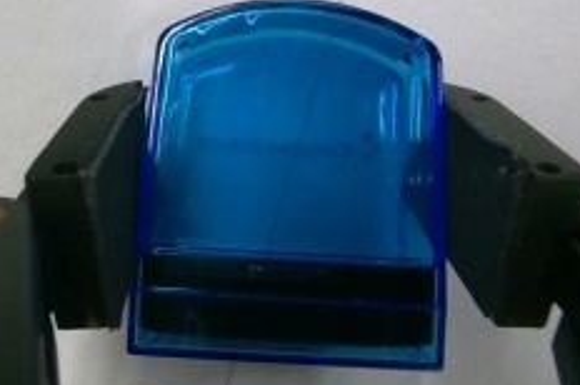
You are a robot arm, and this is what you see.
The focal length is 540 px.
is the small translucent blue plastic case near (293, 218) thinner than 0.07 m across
Yes.
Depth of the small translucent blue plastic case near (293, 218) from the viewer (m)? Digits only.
0.084
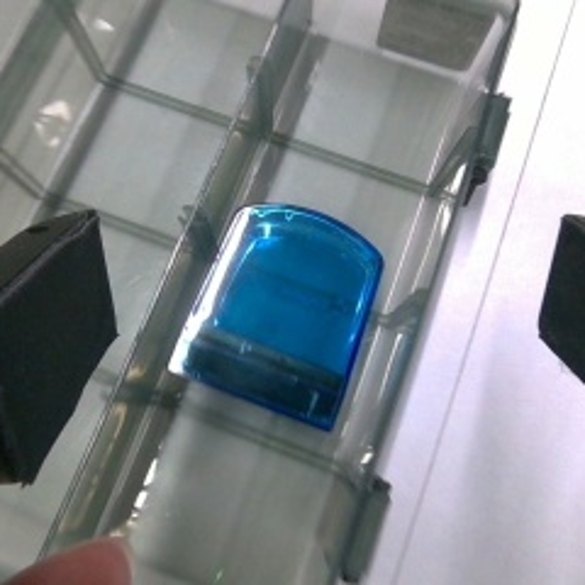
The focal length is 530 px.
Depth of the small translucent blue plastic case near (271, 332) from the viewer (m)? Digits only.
0.155
